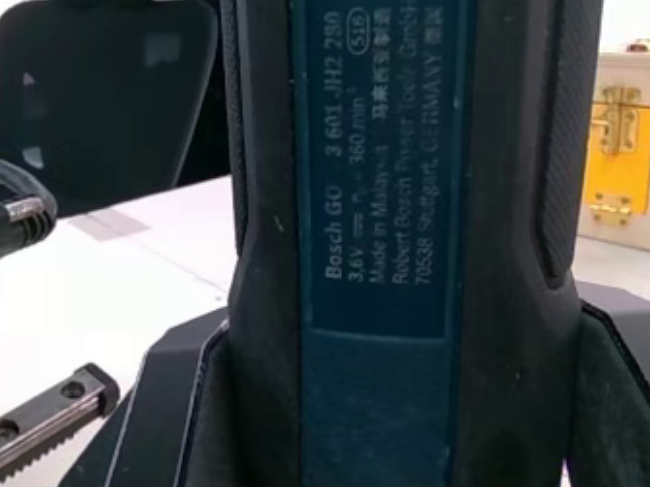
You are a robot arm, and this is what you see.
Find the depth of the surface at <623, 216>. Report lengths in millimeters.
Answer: 497
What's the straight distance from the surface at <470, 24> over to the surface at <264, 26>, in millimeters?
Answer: 18
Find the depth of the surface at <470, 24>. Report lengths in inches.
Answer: 2.5
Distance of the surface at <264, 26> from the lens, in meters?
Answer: 0.068
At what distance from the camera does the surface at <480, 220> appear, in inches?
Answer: 2.7
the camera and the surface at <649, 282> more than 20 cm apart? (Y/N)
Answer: Y
